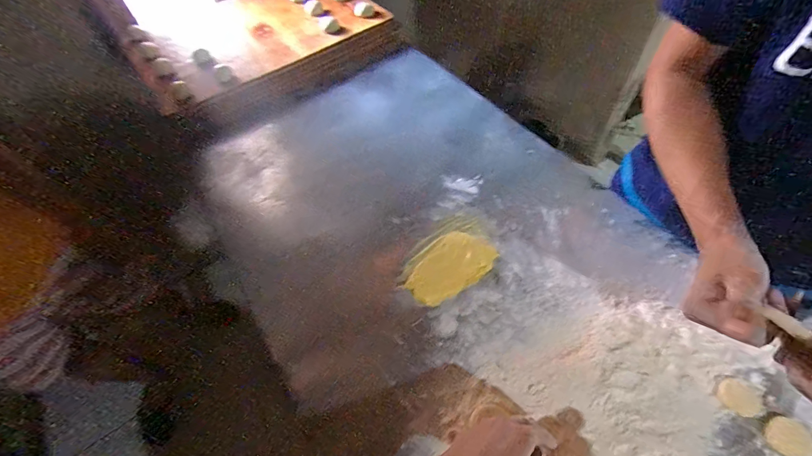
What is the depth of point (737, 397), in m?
0.471
